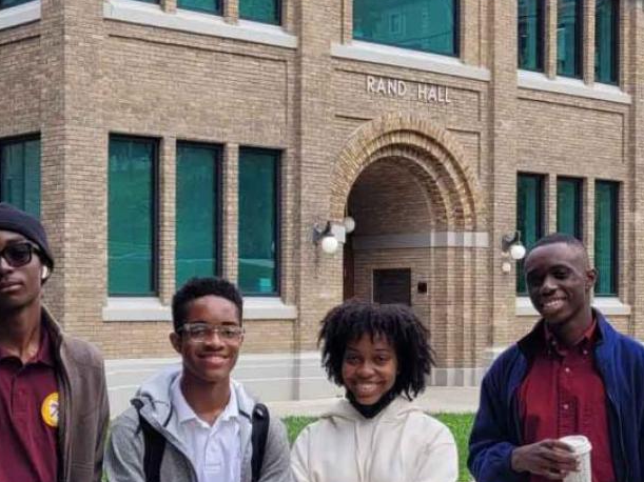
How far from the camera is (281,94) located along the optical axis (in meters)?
21.1

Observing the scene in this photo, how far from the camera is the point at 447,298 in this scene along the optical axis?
23.9m

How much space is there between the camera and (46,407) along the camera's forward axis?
12.1ft

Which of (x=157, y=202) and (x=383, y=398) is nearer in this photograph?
(x=383, y=398)

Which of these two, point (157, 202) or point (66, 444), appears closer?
point (66, 444)

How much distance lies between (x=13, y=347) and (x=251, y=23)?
17.5 m

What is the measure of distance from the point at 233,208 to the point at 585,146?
840 cm

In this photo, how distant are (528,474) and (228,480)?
3.12ft

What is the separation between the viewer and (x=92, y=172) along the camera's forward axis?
18.8 m

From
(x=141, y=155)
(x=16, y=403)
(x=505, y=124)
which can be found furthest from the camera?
(x=505, y=124)

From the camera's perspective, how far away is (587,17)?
26.1 meters

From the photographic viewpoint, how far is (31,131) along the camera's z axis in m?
19.3

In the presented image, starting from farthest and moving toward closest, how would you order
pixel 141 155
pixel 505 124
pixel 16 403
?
pixel 505 124, pixel 141 155, pixel 16 403

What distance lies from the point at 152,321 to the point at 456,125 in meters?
6.95

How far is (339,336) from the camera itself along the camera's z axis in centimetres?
429

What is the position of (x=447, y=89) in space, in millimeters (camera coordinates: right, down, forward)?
(2080, -2507, 23549)

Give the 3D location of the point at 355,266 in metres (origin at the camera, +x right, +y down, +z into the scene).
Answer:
(0.61, 0.47, 25.40)

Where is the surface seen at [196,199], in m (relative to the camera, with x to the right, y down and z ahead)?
(-1.82, -0.60, 20.36)

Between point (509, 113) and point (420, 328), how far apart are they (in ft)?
66.7

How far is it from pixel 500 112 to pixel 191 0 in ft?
20.8

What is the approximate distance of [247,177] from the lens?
68.7 ft

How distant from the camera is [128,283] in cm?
1955
